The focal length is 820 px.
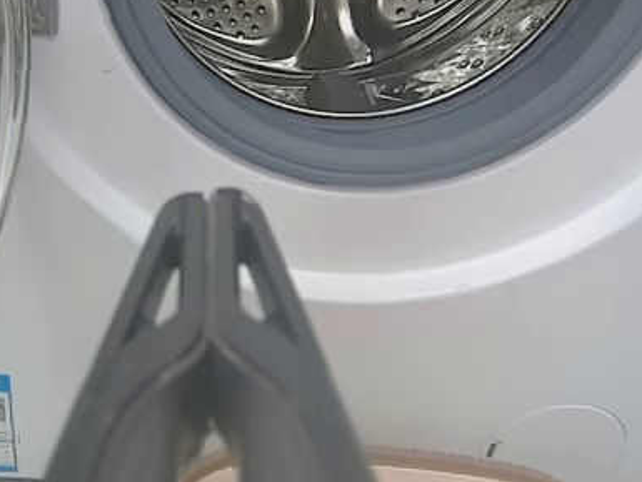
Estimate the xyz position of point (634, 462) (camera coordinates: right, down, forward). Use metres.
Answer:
(0.249, 0.177, 0.710)

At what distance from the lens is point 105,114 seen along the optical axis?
49.7 centimetres

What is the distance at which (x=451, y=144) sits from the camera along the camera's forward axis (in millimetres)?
538

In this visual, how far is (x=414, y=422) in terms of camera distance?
65.6 cm

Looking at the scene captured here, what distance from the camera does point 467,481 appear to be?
591 mm

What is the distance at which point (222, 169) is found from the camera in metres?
0.525

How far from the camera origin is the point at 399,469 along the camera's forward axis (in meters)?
0.581

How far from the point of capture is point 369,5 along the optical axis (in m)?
0.863

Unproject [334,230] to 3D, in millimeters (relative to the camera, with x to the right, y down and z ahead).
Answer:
(7, -7, 563)

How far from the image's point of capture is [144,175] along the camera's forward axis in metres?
0.523

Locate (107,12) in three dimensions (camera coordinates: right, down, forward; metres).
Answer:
(-0.126, -0.134, 0.463)

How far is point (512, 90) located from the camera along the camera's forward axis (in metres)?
0.536

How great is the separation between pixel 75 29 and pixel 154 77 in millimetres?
55
